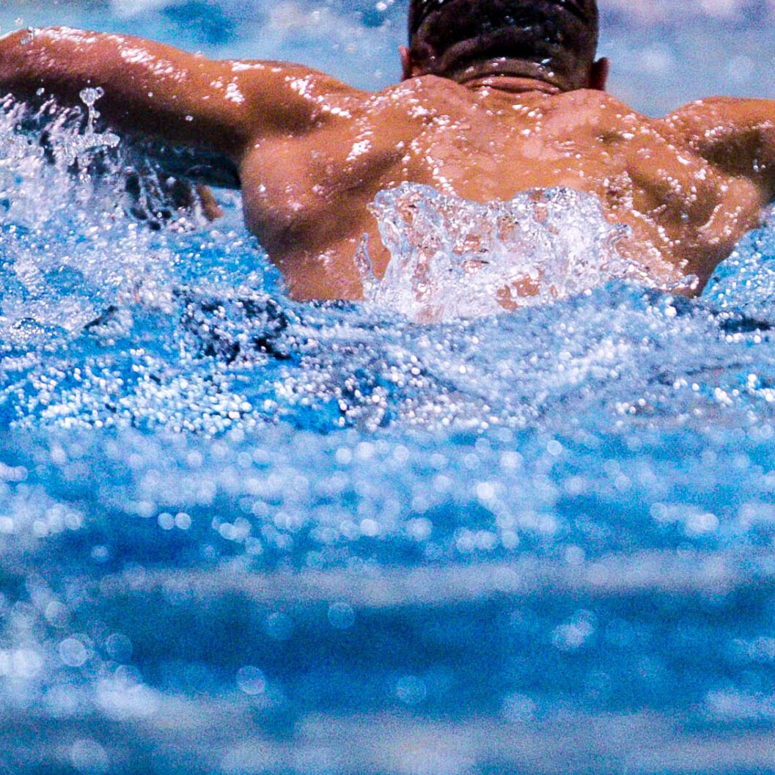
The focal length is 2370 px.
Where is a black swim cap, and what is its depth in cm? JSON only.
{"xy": [504, 8], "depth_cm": 214.2}
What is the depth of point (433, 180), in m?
1.956
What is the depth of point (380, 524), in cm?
161.4
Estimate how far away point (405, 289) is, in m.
1.915
